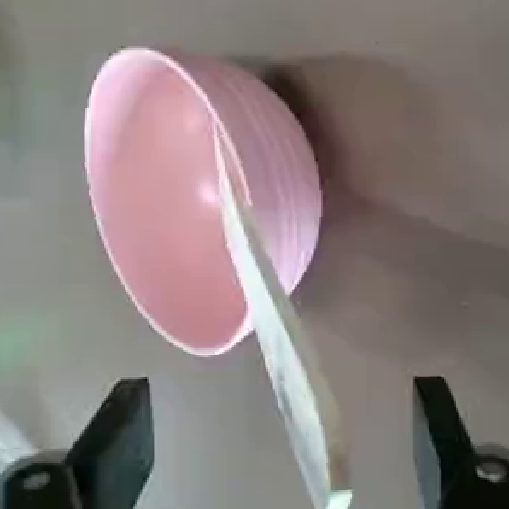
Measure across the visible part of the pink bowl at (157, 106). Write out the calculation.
Physical span ≈ 11.1 cm
Edge pixels: (203, 58), (203, 354)
Span in pixels = 354 - 58 = 296 px
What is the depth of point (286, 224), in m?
0.222
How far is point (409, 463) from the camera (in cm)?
26.6
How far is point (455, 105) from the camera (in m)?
0.212
